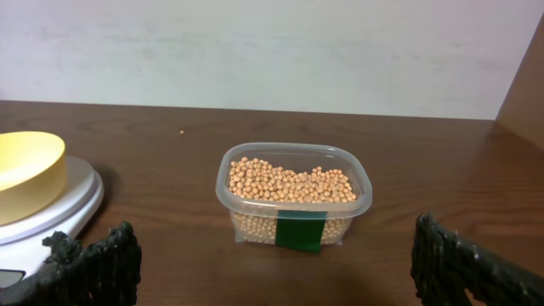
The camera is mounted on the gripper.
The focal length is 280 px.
- With respect to the image's vertical axis, is the pale yellow bowl at <32, 165> displaced down or up from the white scale at <66, 213>?
[A] up
[B] down
- A
- Is the white scale at <66, 213> located right or left of the gripper in the camera view?
[A] right
[B] left
- B
- The gripper should back off from the pale yellow bowl at <32, 165>; which way should it move sideways?
[A] left
[B] right
- B
